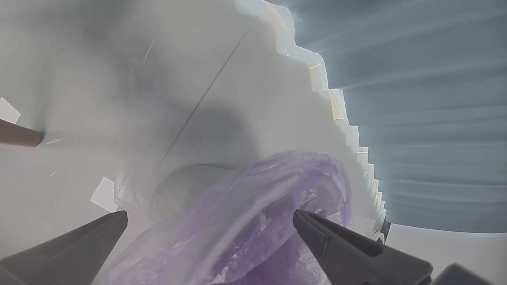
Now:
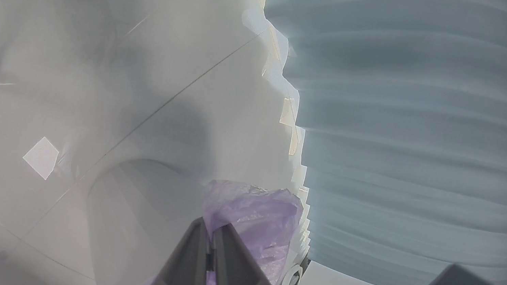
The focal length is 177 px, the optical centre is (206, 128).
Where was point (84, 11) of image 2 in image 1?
[96, 60]
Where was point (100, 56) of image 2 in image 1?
[124, 92]
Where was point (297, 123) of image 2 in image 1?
[331, 86]
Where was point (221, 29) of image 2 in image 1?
[220, 26]
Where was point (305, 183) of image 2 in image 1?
[361, 144]
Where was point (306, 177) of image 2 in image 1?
[360, 136]
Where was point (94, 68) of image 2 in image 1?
[123, 102]
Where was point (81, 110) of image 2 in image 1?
[124, 141]
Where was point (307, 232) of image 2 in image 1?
[379, 194]
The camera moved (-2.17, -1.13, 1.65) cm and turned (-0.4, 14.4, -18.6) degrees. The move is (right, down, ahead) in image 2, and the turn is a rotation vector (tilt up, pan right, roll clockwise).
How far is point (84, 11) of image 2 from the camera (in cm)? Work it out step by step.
Match in image 1: (96, 60)
Lens distortion: too large to triangulate
Estimated depth ≈ 20.5 cm
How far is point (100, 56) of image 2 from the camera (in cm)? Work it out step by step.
Match in image 1: (124, 92)
Lens distortion: too large to triangulate
Estimated depth ≈ 23.6 cm
